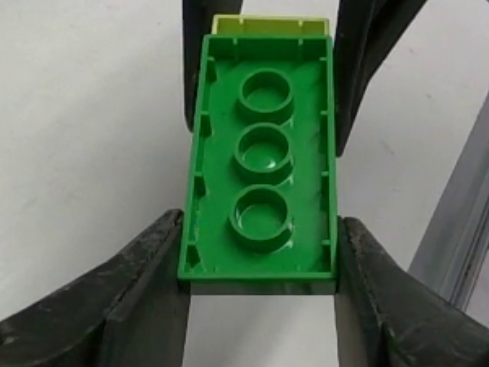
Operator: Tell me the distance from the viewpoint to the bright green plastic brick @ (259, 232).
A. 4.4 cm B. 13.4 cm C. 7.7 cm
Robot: B. 13.4 cm
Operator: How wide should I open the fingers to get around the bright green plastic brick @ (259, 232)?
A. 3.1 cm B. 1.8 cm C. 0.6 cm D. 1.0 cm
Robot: A. 3.1 cm
